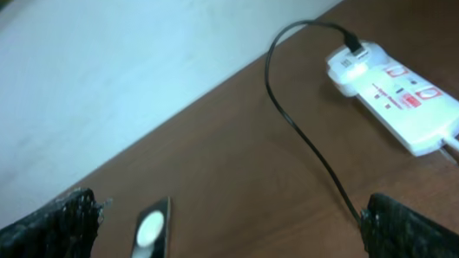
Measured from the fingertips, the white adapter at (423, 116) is 270 mm away.
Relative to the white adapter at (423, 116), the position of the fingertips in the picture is lower.
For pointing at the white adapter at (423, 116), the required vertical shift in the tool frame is down.
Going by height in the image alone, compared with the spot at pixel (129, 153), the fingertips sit lower.
